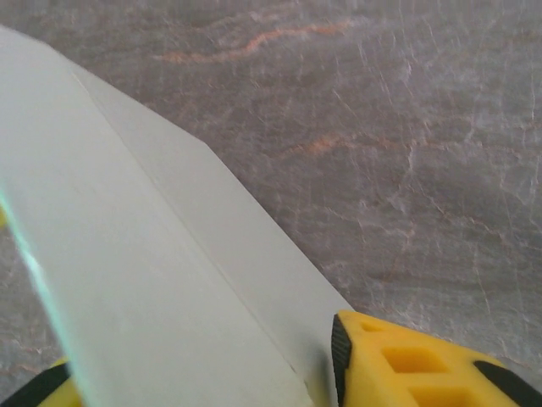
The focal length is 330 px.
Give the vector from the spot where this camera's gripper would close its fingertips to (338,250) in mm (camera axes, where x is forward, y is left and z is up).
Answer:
(121, -41, 3)

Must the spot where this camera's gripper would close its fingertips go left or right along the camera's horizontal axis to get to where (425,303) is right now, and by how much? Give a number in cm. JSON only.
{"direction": "right", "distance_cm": 8.8}

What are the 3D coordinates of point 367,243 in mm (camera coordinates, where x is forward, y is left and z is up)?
(210, -59, -27)

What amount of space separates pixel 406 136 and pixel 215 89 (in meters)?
0.156

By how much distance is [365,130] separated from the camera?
0.231 m

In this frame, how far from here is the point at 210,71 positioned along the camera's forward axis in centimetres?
28.3

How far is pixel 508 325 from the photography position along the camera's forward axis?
179 mm

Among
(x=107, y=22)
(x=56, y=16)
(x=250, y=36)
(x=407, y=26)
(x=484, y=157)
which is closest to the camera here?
(x=484, y=157)

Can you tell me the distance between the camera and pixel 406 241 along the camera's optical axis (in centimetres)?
20.4

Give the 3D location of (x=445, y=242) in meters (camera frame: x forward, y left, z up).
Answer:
(0.198, -0.103, -0.025)

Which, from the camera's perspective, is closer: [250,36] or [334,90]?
[334,90]

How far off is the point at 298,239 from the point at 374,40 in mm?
160

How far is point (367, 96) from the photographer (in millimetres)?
237

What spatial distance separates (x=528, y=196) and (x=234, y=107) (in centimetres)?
20.9

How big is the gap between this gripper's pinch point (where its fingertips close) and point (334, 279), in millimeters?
124

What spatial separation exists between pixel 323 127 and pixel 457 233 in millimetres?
113

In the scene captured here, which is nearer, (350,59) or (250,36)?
(350,59)

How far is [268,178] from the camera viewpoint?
0.242 meters

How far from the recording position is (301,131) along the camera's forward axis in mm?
244

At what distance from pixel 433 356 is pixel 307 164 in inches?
7.03

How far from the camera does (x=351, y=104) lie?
23.9cm

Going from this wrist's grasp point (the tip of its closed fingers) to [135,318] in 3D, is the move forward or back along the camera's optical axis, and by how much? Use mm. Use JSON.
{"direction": "back", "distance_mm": 31}

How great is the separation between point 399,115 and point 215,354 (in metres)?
0.207

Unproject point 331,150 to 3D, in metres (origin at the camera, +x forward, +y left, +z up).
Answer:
(0.234, -0.040, 0.035)

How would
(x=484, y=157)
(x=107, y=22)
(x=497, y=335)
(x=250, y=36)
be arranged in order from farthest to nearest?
(x=107, y=22) → (x=250, y=36) → (x=484, y=157) → (x=497, y=335)

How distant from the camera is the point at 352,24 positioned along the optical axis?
0.840 feet

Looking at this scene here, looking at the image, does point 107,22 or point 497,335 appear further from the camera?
point 107,22
